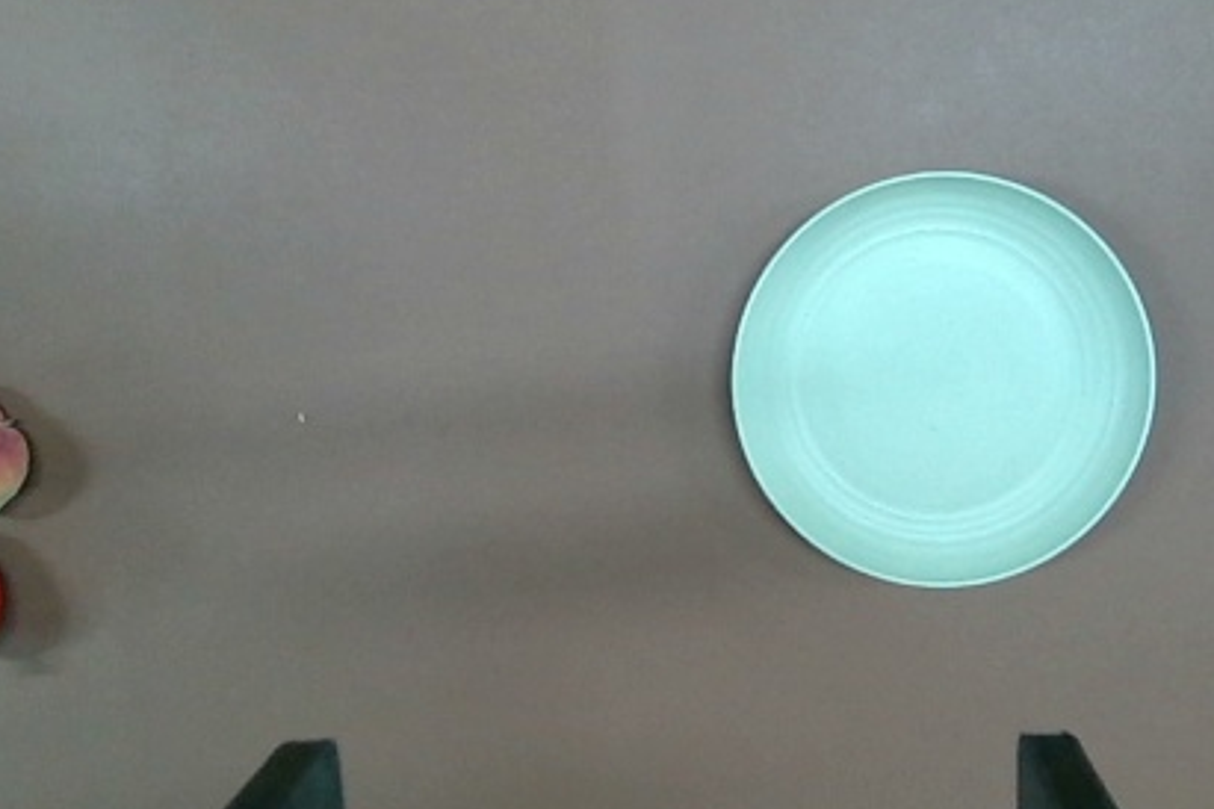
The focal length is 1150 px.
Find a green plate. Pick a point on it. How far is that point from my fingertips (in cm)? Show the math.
Where the fingertips would meet: pixel (682, 757), depth ≈ 16.4 cm
Green plate: pixel (943, 367), depth ≈ 63.1 cm
Ahead = object depth - fingertip depth = 63.1 - 16.4 = 46.7 cm
Right of the fingertips ≈ 11.3 cm
Down from the fingertips ≈ -4.5 cm
Total distance = √(ahead² + right² + down²) = √(46.7² + 11.3² + (-4.5)²) = 48.3 cm
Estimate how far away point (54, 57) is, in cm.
65.9
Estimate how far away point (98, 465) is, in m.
0.687
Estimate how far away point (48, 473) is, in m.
0.691
